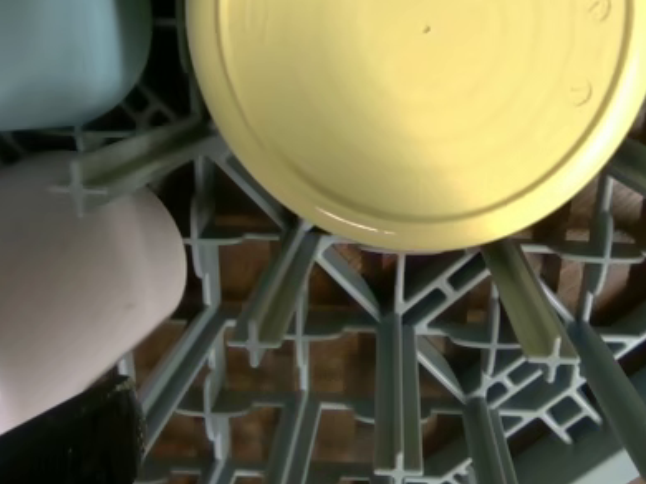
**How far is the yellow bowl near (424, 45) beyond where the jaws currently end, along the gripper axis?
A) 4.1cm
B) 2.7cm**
A) 4.1cm

